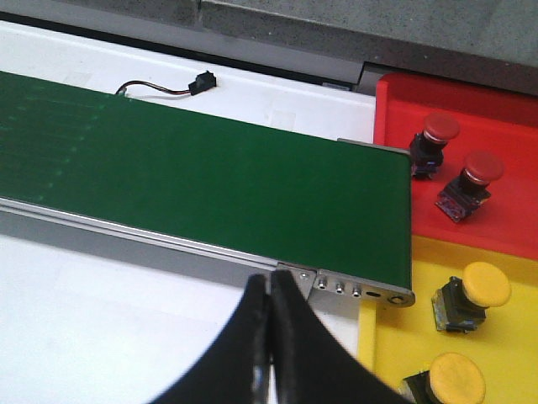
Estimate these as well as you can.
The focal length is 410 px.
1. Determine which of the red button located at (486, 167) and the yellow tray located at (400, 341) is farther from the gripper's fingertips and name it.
red button
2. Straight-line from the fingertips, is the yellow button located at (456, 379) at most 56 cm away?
Yes.
